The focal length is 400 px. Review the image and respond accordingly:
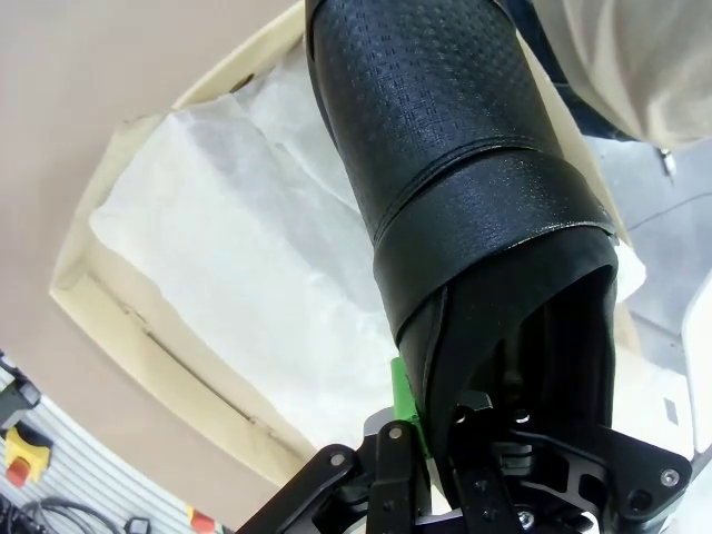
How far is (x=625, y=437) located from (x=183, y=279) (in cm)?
29.3

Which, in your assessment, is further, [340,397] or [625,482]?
[340,397]

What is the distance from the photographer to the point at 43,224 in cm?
30.8

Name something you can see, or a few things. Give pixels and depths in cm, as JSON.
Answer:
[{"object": "box wall", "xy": [106, 300], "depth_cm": 32.2}, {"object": "shoe", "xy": [444, 146], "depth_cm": 9.8}]

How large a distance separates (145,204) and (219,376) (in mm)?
206

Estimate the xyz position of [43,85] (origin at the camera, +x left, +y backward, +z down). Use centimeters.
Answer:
(29.7, -26.5, -17.8)

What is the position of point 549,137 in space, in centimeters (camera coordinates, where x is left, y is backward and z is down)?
(-5.5, -10.4, -4.0)

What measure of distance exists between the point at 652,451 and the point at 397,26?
135 mm

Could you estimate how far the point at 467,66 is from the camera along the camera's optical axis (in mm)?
101

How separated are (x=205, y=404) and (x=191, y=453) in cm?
10.4

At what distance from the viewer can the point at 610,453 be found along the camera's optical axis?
0.08 m

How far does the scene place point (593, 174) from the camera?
267mm

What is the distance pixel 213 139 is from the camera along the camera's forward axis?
0.695ft

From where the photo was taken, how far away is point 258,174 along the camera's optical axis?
0.22 m

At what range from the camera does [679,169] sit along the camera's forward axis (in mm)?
1280

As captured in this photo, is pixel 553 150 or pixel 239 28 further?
pixel 239 28

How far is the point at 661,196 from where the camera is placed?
4.288 feet

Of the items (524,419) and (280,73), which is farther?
(280,73)
